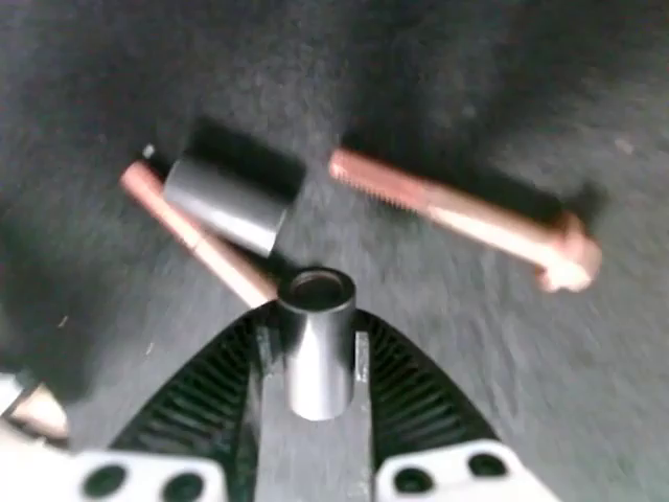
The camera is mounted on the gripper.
<question>Please tell me the depth of the tabletop at (x=470, y=83) as seen from the camera. (in m) Leave out the unit.</question>
<answer>0.132</answer>
<question>If you measured from the camera, would the sleeve at (x=317, y=361) or the bolt at (x=460, y=220) be closer?</question>
<answer>sleeve</answer>
<question>How far into the scene is point (x=347, y=35), counting from the camera in m? Leave out the unit.</question>
<answer>0.129</answer>
<question>Point (x=571, y=384) and point (x=238, y=52): which one is nearer to the camera?</question>
<answer>point (x=238, y=52)</answer>
<question>Measure the sleeve at (x=317, y=361) to the bolt at (x=460, y=220), straight line. (in m) Leave out the unit.</question>
<answer>0.063</answer>
